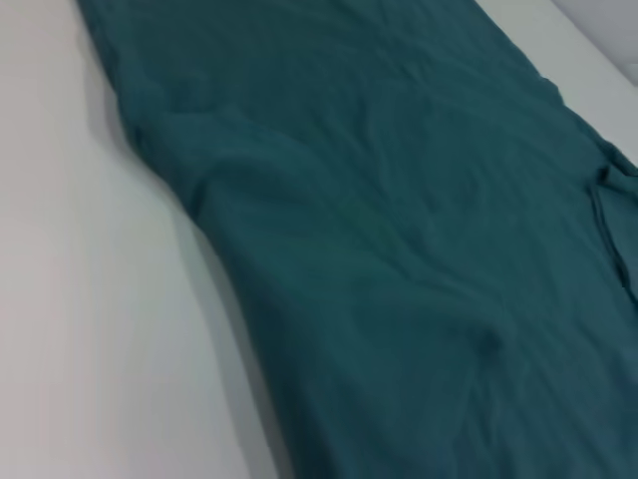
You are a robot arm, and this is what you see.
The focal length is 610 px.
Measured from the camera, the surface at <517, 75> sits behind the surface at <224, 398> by seventeen inches.
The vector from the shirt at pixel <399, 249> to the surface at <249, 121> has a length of four inches.
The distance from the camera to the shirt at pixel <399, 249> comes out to twelve inches.
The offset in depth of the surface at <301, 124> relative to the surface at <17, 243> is six inches.
